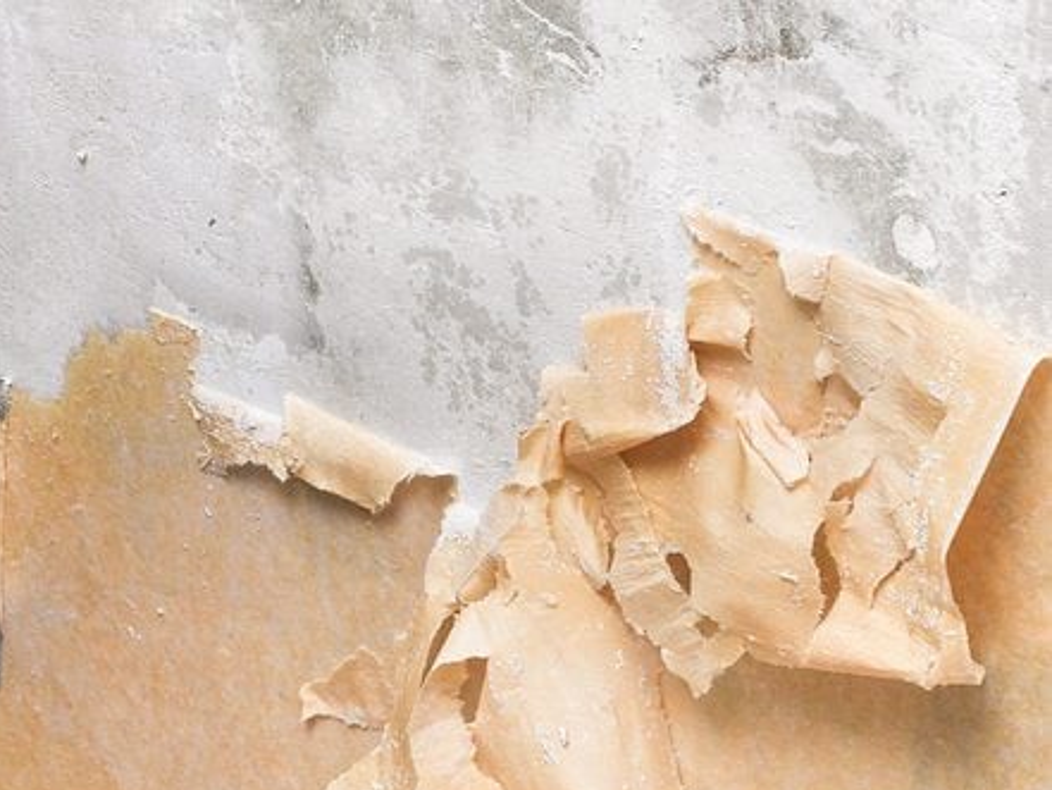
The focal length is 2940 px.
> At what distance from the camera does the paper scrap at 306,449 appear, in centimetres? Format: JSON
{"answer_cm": 88.4}
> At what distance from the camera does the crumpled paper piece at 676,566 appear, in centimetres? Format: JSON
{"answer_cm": 82.6}
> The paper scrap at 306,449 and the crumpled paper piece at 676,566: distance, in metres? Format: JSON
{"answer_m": 0.122}
